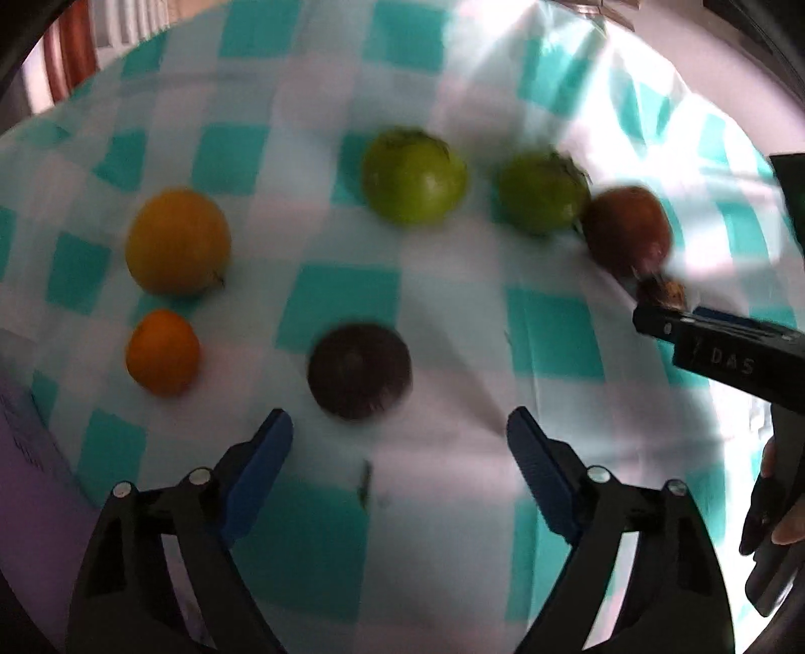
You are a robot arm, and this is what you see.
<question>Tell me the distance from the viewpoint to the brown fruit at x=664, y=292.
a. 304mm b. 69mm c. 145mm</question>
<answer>c</answer>
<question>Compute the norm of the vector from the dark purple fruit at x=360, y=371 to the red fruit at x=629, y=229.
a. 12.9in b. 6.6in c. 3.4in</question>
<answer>b</answer>
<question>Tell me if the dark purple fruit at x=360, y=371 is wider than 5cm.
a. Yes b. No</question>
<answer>b</answer>
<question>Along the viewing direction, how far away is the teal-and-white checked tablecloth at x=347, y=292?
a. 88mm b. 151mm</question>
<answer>b</answer>
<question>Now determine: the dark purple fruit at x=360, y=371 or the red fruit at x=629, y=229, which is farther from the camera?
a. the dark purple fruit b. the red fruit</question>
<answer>b</answer>
